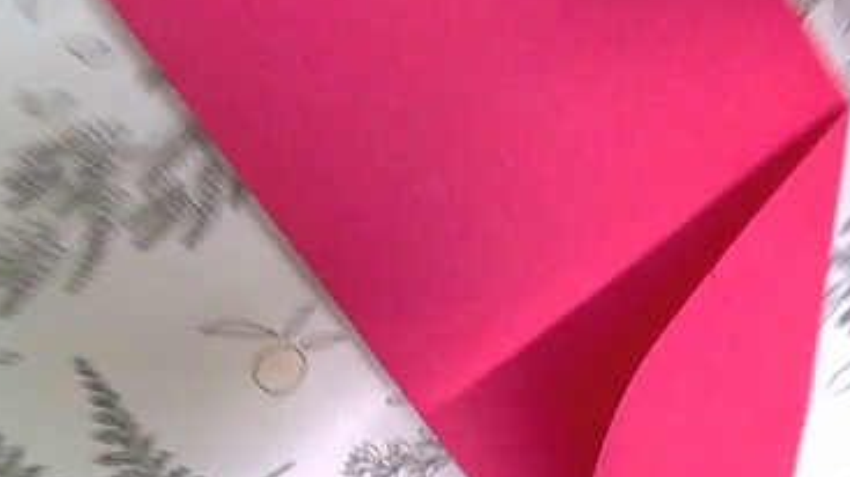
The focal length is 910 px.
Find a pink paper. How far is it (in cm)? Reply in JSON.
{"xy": [464, 8], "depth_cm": 15.4}
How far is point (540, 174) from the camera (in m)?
0.159
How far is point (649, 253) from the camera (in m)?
0.165
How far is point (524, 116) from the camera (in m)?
0.158
